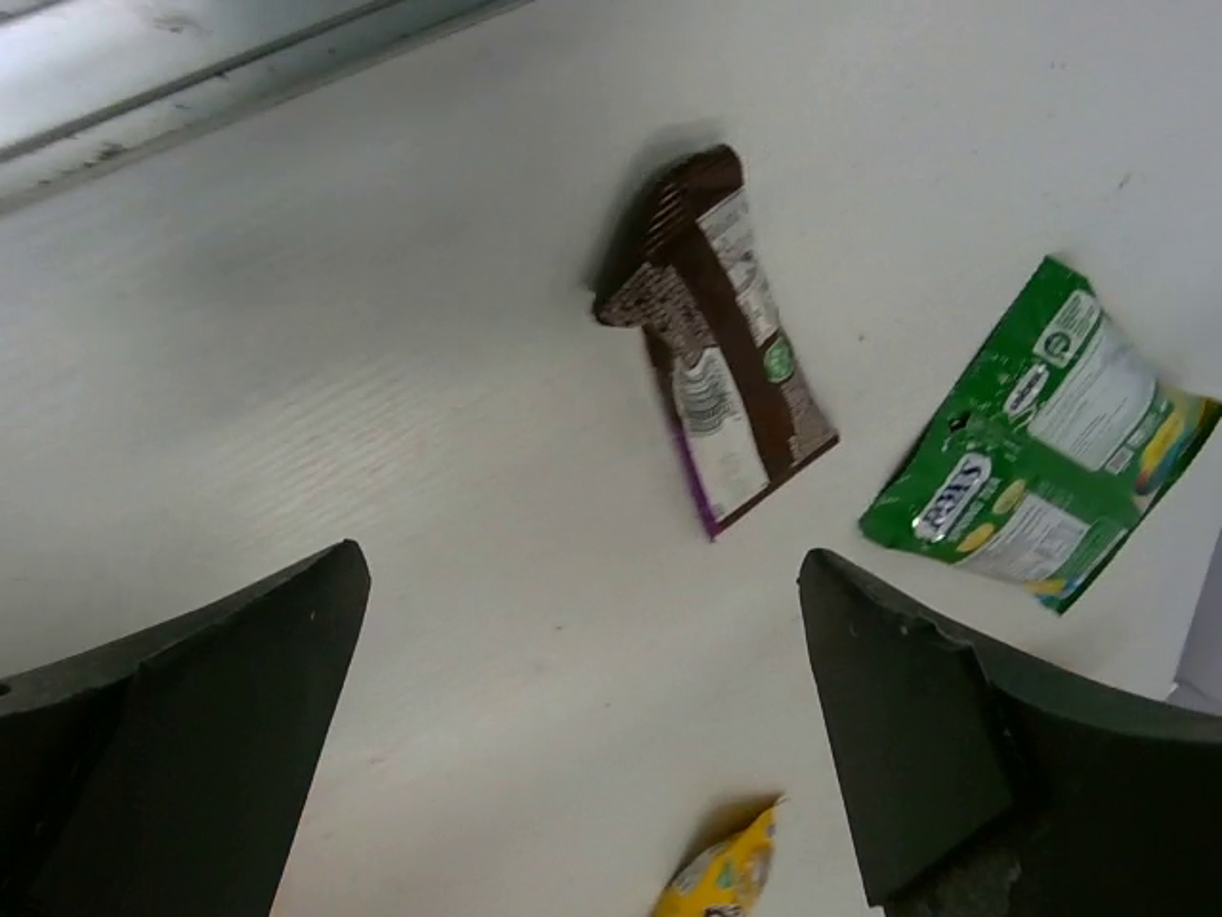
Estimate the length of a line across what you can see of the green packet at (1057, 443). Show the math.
Physical size ≈ 12.0 cm
Edges: (968, 570), (1128, 344)
Size in pixels = √((1128 − 968)² + (570 − 344)²) = 277 px
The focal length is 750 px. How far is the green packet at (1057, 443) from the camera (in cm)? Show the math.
Distance from the camera = focal length × physical size / size in pixels = 750 × 12.0 / 277 = 32.5 cm
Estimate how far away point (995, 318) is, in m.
0.301
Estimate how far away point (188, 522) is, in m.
0.196
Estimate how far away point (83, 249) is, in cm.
15.7
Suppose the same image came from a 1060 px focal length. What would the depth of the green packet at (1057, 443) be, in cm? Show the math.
Distance from the camera = focal length × physical size / size in pixels = 1060 × 12.0 / 277 = 45.9 cm
